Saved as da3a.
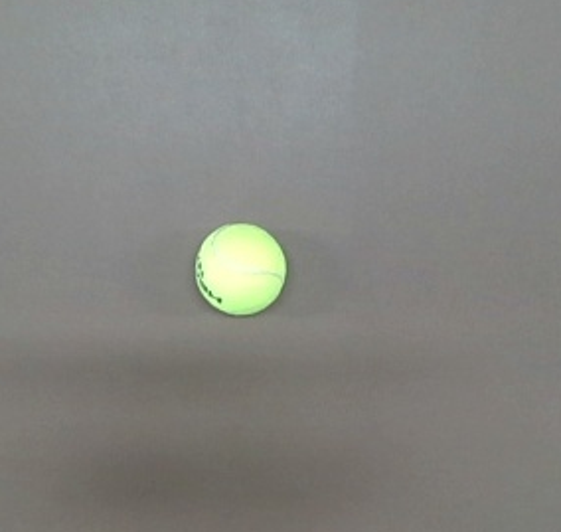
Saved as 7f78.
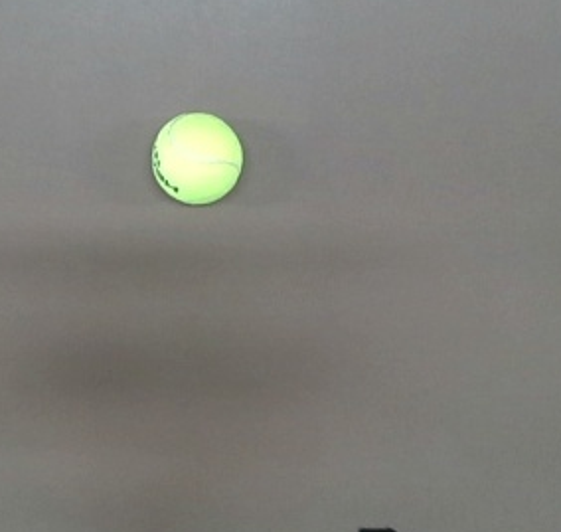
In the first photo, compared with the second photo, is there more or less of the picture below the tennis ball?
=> Less.
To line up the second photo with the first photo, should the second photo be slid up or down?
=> Down.
